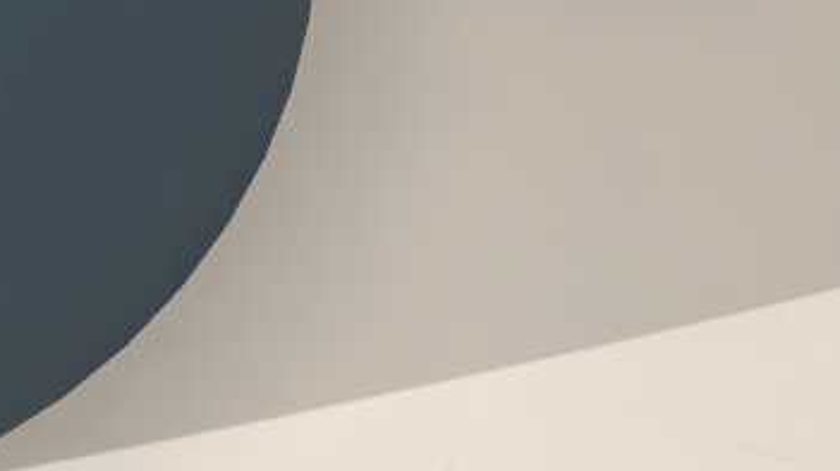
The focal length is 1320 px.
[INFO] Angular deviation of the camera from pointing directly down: 8 degrees
